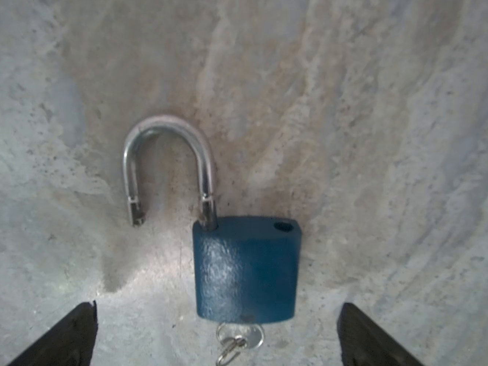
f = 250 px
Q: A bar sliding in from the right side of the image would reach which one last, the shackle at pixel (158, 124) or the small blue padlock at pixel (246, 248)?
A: the shackle
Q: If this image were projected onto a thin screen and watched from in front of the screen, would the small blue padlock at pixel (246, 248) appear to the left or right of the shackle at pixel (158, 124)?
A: right
